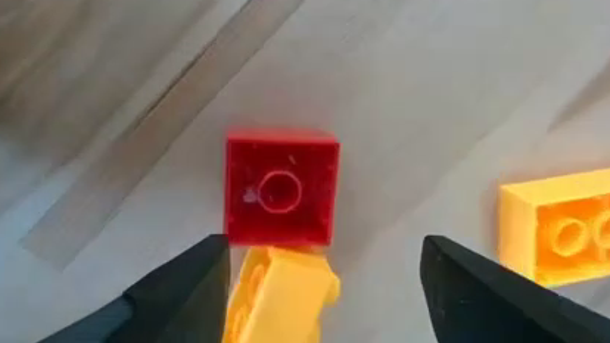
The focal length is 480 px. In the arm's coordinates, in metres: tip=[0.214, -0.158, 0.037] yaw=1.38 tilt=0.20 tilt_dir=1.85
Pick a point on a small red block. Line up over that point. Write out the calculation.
Small red block: at (282, 162)
Where the gripper would land: (306, 213)
Offset right in the image ~ -0.007 m
Offset up in the image ~ 0.015 m
Image right, in the arm's axes = (cos(yaw), sin(yaw)) = (cos(1.38), sin(1.38)) = (0.190, 0.982)
Image up, in the arm's axes = (-sin(yaw), cos(yaw)) = (-0.982, 0.190)
Move = offset right * image right + offset up * image up = -0.007 * (0.190, 0.982) + 0.015 * (-0.982, 0.190) = (-0.016, -0.004) m
New position = tip + move = (0.214, -0.158) + (-0.016, -0.004) = (0.198, -0.162) m
Distance to move = sqrt((-0.016)**2 + (-0.004)**2) = 0.016 m
Lined up before the move (within 0.02 m)? 0.016 < 0.02, so yes
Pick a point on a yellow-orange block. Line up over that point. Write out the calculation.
Yellow-orange block: at (597, 224)
Where the gripper would land: (306, 213)
Offset right in the image ~ 0.098 m
Offset up in the image ~ -0.010 m
Image right, in the arm's axes = (cos(yaw), sin(yaw)) = (cos(1.38), sin(1.38)) = (0.190, 0.982)
Image up, in the arm's axes = (-sin(yaw), cos(yaw)) = (-0.982, 0.190)
Move = offset right * image right + offset up * image up = 0.098 * (0.190, 0.982) + (-0.010) * (-0.982, 0.190) = (0.028, 0.094) m
New position = tip + move = (0.214, -0.158) + (0.028, 0.094) = (0.242, -0.064) m
Distance to move = sqrt(0.028**2 + 0.094**2) = 0.098 m
Lined up before the move (within 0.02 m)? 0.098 >= 0.02, so no
